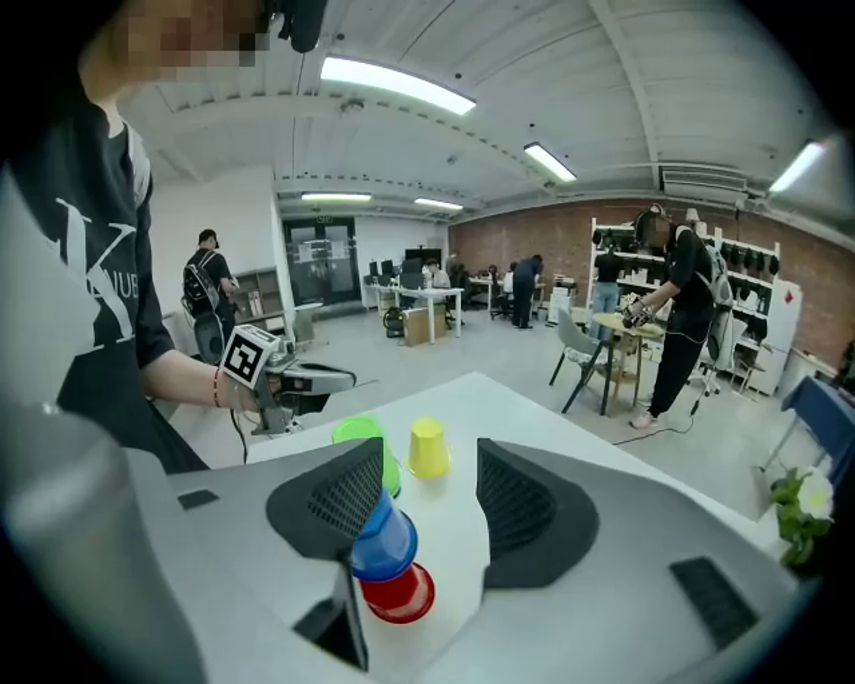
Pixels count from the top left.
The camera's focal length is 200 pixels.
Query: Could you estimate how far the yellow cup near 429,449 is from the camera? In meters, please. Answer in JSON.
Result: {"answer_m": 0.268}
Query: Would you mind estimating how wide the yellow cup near 429,449 is? In meters, please. Answer in JSON.
Result: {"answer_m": 0.055}
